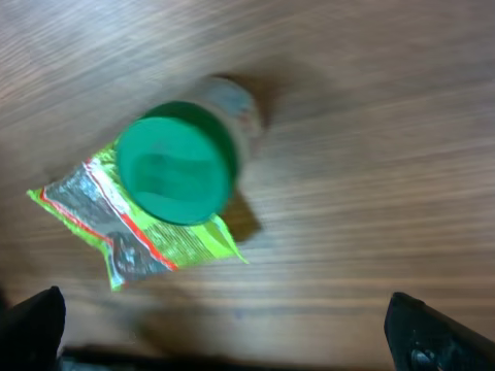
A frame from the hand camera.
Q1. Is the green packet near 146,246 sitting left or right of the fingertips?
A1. left

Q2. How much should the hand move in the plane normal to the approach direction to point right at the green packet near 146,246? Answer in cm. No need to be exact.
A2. left 7 cm; down 10 cm

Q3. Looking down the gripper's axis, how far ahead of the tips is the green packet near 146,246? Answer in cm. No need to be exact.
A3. about 17 cm

